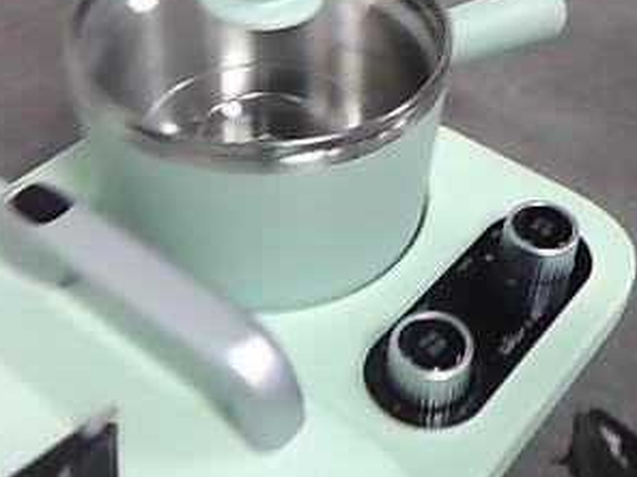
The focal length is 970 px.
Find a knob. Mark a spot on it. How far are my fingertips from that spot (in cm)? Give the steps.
Where the fingertips would meet: at (355, 445), depth: about 12.3 cm
Knob: at (429, 344), depth: about 38.0 cm
Forward = object depth - fingertip depth = 38.0 - 12.3 = 25.7 cm
Right of the fingertips: about 3.1 cm
Down from the fingertips: about 2.3 cm
Straight-line distance = sqrt(forward^2 + right^2 + down^2) = sqrt(25.7^2 + 3.1^2 + 2.3^2) = 26.0 cm
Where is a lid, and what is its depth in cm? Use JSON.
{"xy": [214, 16], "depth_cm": 38.3}
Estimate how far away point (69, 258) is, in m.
0.35
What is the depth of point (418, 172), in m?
0.41
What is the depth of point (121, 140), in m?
0.37
